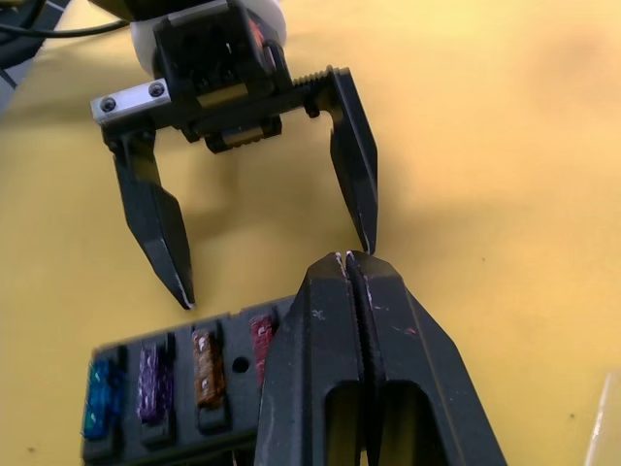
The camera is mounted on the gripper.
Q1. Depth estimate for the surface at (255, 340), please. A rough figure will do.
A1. That's 11 cm.

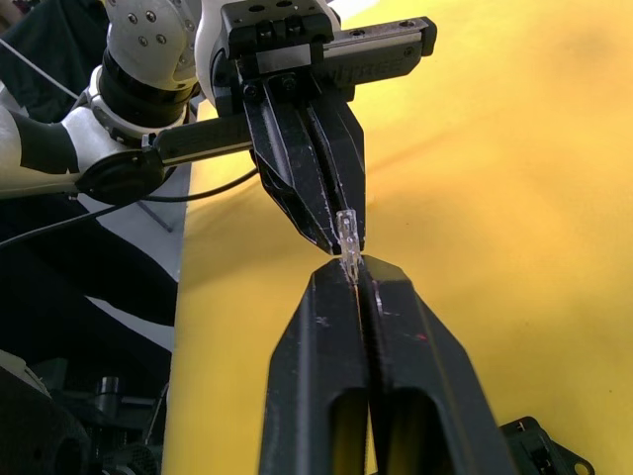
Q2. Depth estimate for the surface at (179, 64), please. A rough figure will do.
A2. That's 23 cm.

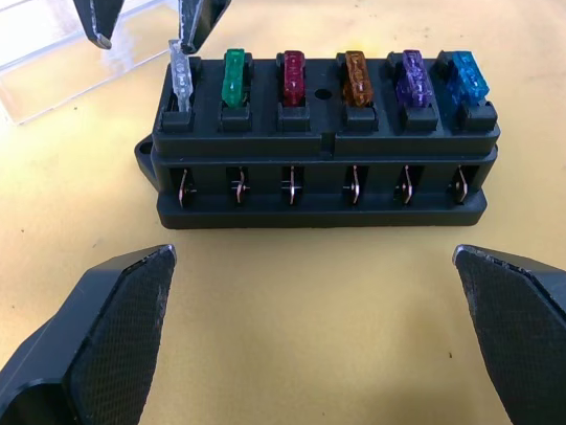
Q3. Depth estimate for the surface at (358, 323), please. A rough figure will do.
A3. That's 11 cm.

